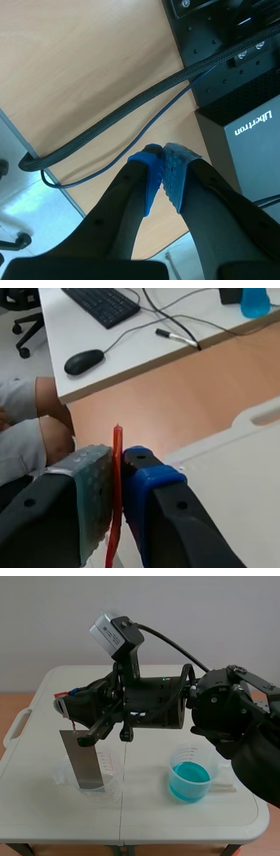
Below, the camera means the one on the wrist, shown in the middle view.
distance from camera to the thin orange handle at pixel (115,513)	5.0 inches
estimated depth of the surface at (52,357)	40.6 inches
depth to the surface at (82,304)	46.4 inches
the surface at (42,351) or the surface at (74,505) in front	the surface at (74,505)
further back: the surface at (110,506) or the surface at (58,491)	the surface at (110,506)
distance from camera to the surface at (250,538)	12.6 inches
